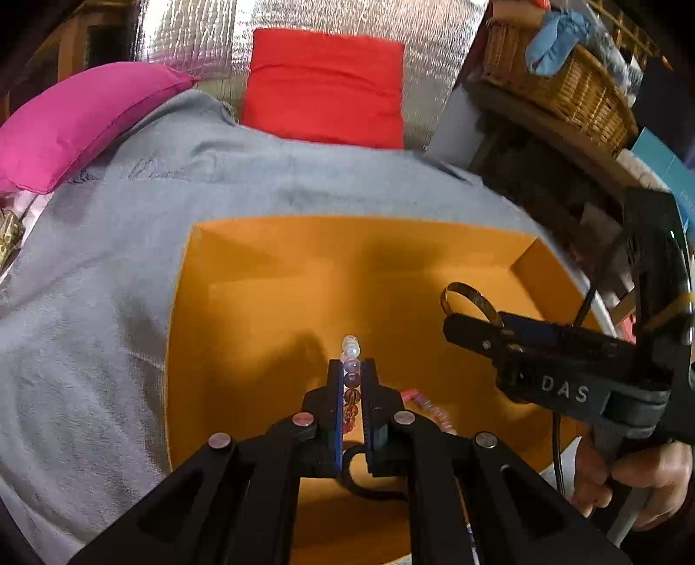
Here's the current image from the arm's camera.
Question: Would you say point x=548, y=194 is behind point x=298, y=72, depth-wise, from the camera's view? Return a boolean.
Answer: True

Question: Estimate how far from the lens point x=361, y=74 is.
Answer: About 487 mm

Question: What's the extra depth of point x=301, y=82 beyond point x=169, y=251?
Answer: About 253 mm

